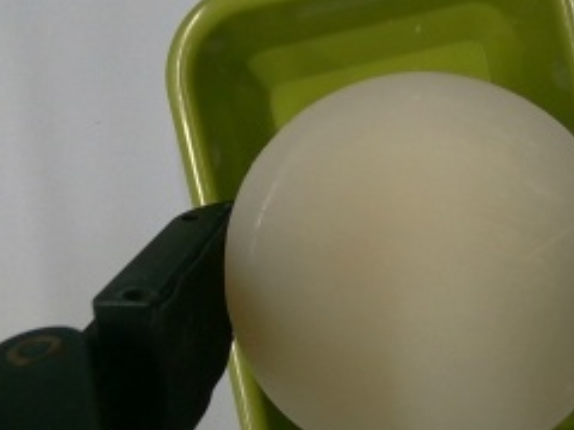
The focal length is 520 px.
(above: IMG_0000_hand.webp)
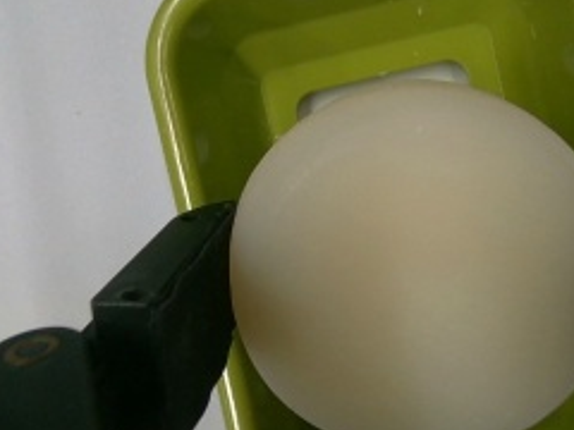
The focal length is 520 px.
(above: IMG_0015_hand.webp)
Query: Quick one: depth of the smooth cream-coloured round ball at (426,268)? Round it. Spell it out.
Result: Seven centimetres
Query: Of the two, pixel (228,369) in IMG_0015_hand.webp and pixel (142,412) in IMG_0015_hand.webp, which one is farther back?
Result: Pixel (228,369) in IMG_0015_hand.webp
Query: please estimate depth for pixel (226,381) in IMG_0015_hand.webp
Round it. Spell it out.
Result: Eleven centimetres
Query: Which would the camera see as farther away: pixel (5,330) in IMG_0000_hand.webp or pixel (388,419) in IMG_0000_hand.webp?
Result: Pixel (5,330) in IMG_0000_hand.webp
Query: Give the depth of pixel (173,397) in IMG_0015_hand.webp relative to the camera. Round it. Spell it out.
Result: Seven centimetres
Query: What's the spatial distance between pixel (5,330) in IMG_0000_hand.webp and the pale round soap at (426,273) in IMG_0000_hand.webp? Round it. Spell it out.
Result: Fourteen centimetres
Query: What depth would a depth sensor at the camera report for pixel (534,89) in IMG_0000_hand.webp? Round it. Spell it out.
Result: Twelve centimetres
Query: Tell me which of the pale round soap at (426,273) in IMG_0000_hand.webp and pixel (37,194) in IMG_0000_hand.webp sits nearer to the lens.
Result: The pale round soap at (426,273) in IMG_0000_hand.webp
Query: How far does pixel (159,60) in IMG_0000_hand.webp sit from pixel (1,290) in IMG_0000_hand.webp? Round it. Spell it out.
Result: Eight centimetres
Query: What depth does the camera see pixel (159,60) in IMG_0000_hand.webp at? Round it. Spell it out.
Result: Sixteen centimetres
